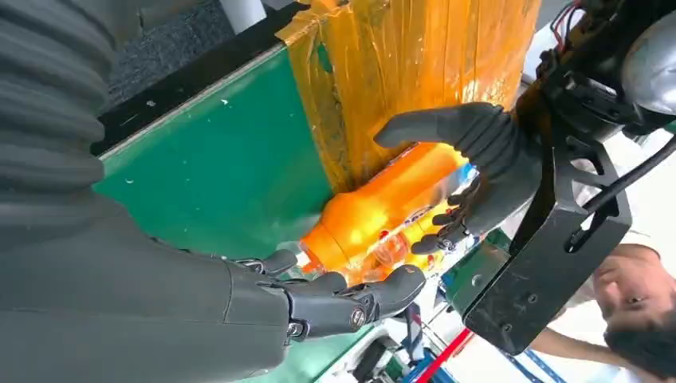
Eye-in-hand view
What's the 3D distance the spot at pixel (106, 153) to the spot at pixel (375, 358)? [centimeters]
That's roughly 113.8 cm.
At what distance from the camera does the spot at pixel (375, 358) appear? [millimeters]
It's about 1149 mm away.
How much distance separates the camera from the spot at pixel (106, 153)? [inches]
Roughly 7.9 in from the viewpoint.
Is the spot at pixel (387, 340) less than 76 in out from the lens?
Yep.
